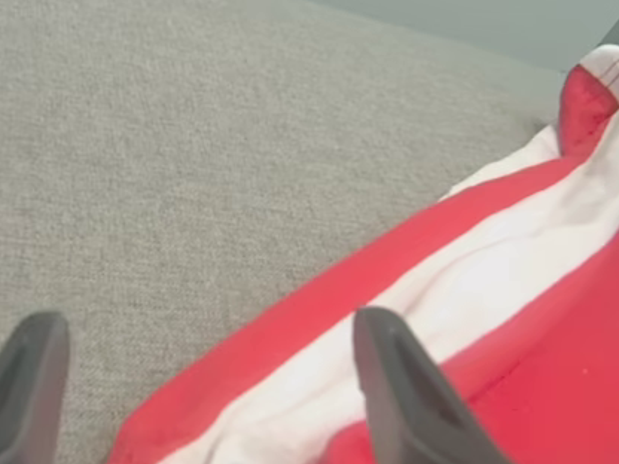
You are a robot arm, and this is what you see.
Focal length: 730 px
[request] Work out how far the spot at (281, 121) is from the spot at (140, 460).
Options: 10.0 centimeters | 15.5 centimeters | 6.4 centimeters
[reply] 15.5 centimeters
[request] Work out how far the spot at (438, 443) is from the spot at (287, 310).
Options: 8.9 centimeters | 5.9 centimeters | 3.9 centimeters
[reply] 8.9 centimeters
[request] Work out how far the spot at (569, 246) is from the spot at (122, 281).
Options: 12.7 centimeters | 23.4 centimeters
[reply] 12.7 centimeters
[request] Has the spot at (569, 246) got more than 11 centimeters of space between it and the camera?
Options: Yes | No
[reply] Yes
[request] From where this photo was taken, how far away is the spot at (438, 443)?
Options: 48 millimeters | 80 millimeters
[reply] 80 millimeters
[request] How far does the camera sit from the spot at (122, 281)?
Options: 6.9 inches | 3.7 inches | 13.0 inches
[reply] 6.9 inches
